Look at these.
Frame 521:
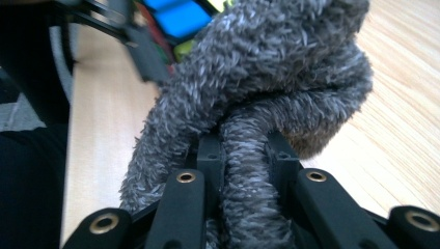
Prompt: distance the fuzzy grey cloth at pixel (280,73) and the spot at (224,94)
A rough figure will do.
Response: 2 cm

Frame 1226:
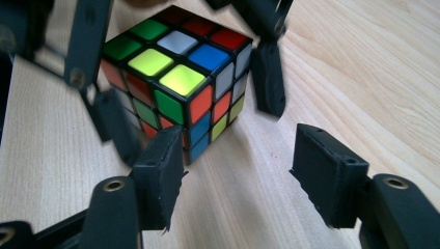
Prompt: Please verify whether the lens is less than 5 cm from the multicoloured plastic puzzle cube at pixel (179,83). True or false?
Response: false

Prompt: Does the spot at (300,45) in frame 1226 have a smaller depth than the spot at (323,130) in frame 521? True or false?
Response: false

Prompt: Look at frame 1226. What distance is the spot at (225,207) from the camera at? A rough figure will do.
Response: 12 cm

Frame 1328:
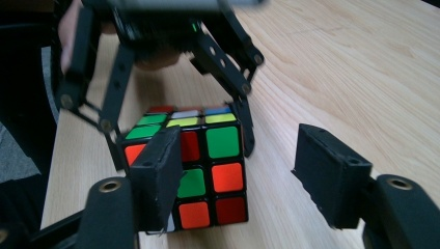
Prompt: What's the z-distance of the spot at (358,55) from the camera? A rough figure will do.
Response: 29 cm

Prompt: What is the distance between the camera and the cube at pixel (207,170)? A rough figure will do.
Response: 10 cm

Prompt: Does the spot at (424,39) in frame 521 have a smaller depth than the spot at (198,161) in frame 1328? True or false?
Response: false

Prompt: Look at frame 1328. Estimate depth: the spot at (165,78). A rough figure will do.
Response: 25 cm

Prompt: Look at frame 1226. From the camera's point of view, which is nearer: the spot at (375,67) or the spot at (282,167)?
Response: the spot at (282,167)

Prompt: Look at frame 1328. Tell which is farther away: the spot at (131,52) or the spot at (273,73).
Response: the spot at (273,73)

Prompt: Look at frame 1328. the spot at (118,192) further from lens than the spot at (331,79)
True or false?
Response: false

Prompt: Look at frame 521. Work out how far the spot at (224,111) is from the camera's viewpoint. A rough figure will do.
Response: 9 cm

